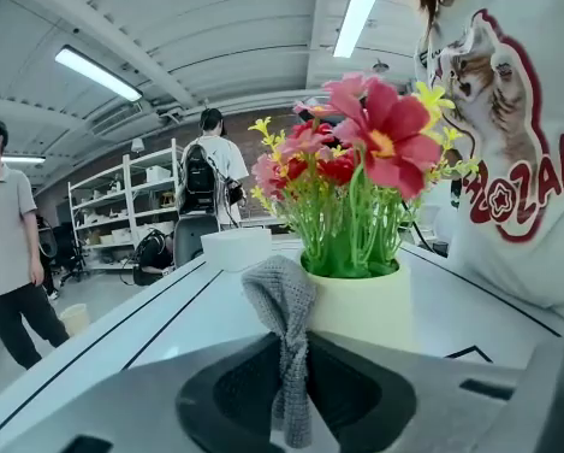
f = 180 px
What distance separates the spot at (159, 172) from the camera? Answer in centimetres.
261.2 centimetres
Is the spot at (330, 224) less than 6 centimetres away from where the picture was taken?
no
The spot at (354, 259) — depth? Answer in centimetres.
11.1 centimetres
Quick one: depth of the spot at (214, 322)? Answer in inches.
7.7 inches
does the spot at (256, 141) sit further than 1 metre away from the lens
yes
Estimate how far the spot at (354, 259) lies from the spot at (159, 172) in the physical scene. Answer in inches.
131.6 inches
